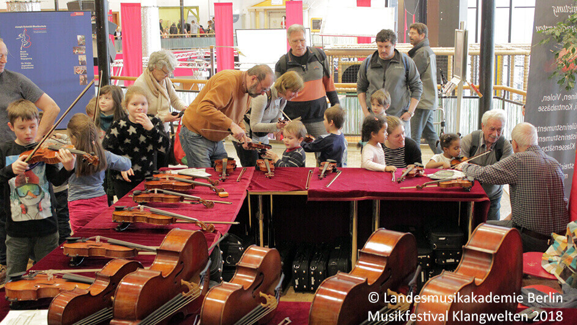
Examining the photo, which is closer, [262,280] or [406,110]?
[262,280]

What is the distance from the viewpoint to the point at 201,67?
1312cm

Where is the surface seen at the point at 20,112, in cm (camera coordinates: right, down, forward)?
(-143, -27, 281)

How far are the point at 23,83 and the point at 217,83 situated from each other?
1.33 m

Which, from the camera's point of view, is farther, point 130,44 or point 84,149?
point 130,44

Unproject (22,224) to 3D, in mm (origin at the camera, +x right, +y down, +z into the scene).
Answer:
(-1426, 333, 2812)

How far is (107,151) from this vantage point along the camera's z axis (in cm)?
321

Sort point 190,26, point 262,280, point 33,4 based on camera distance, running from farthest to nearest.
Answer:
1. point 190,26
2. point 33,4
3. point 262,280

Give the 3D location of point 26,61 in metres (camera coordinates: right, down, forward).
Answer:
(-3.05, -1.18, 6.09)

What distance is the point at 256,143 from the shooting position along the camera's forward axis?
149 inches

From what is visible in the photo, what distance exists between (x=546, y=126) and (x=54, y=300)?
154 inches

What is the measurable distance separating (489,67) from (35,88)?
174 inches

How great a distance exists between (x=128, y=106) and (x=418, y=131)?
10.3ft

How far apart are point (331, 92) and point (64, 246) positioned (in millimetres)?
2966

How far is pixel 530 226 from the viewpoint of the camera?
3.15 m

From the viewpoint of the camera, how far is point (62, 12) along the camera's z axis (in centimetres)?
598

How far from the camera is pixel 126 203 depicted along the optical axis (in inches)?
114

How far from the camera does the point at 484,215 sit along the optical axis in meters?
3.13

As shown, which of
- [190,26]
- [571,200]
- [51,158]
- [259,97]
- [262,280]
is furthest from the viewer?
[190,26]

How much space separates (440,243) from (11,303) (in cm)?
235

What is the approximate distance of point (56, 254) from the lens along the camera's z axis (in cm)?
218

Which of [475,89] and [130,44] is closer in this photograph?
[475,89]

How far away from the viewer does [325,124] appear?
3.94 m
